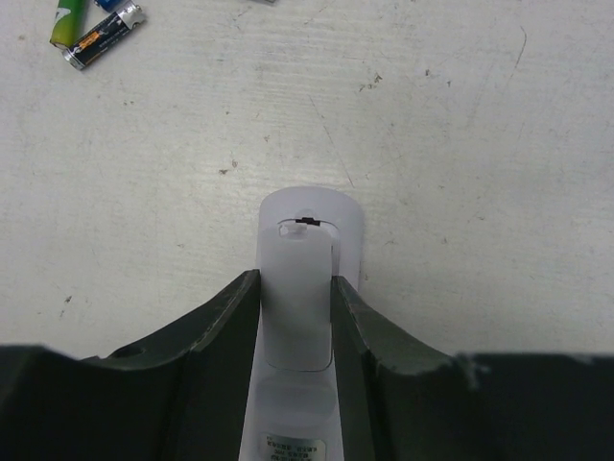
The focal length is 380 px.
What's the distance to pixel (226, 312) from the camera position?
=> 97 millimetres
What's the range from the camera to pixel (498, 250)?
=> 172 millimetres
what is distance of pixel (31, 297) to the camera
=> 183 millimetres
i need the depth for pixel (177, 229)
=> 180 millimetres
